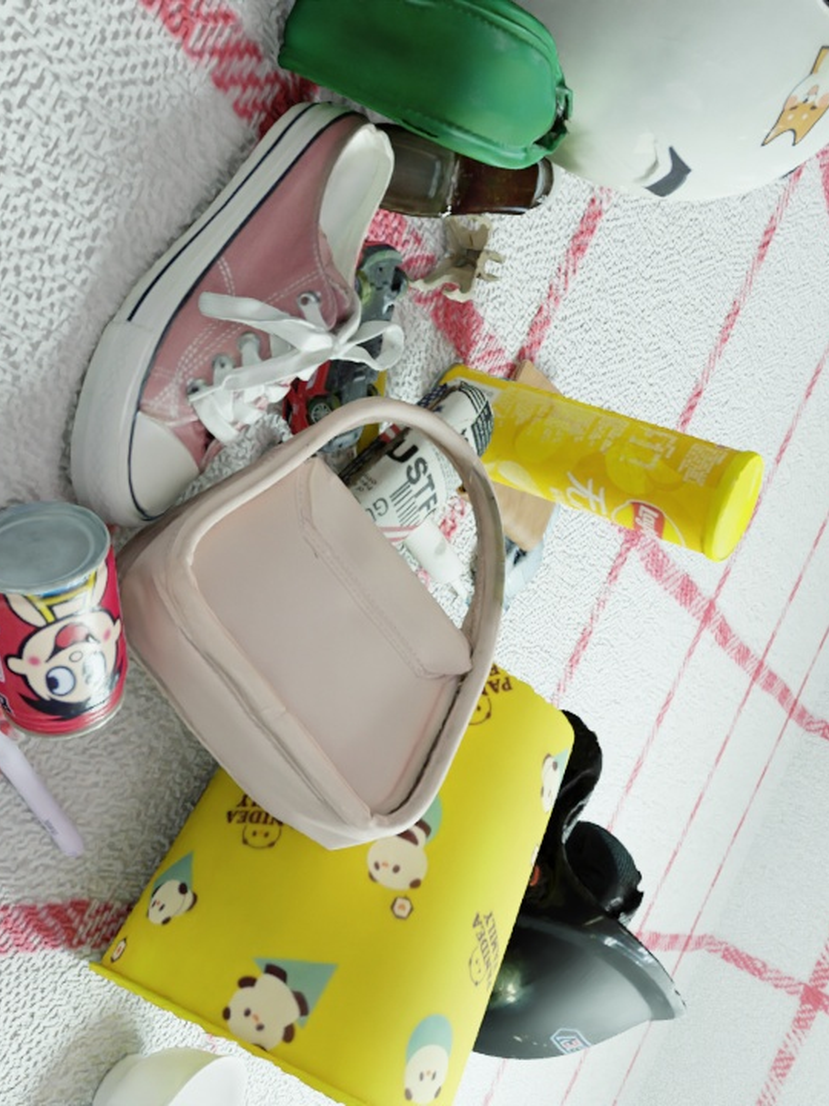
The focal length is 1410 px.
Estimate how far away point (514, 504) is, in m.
1.044
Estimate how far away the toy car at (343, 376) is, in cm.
78.2
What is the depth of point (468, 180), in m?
0.780
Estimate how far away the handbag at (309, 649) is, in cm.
74.1
